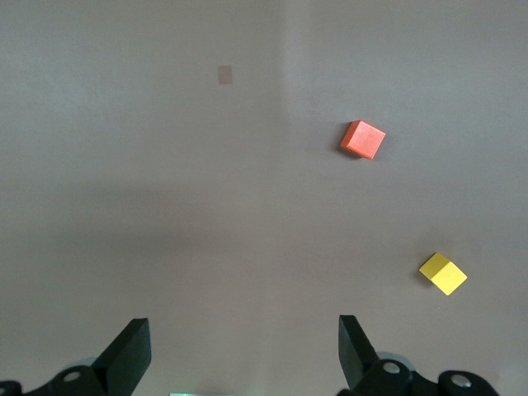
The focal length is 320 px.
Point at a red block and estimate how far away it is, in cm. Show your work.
Pixel: (361, 139)
Opposite edges: (356, 153), (370, 124)
Size in pixels = √((370 - 356)² + (153 - 124)²) = 32 px
Physical size ≈ 5.1 cm
Distance from the camera = focal length × physical size / size in pixels = 320 × 5.1 / 32 = 51.0 cm
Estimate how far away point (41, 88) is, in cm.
53.8
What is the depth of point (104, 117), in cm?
55.0
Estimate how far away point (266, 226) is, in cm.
59.6
